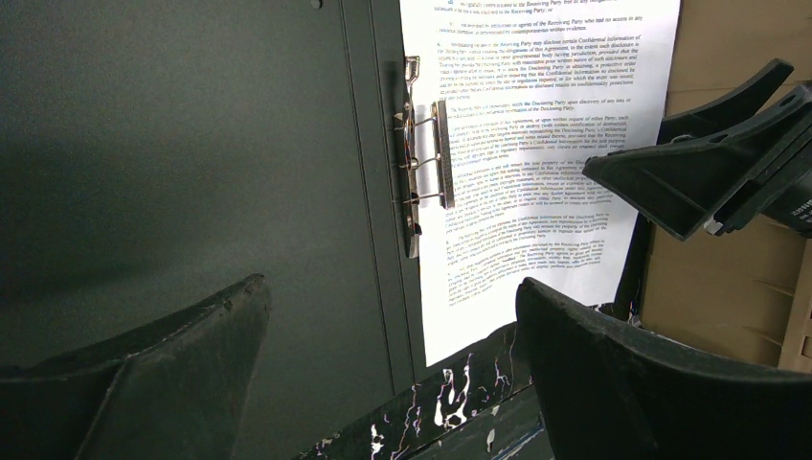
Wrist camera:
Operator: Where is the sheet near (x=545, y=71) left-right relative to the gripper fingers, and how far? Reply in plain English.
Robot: Should be 12.5 centimetres right.
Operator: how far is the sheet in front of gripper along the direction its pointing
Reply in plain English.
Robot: Looks like 24.3 centimetres.
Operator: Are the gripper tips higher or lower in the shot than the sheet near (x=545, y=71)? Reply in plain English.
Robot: In the shot, the gripper tips appear lower than the sheet near (x=545, y=71).
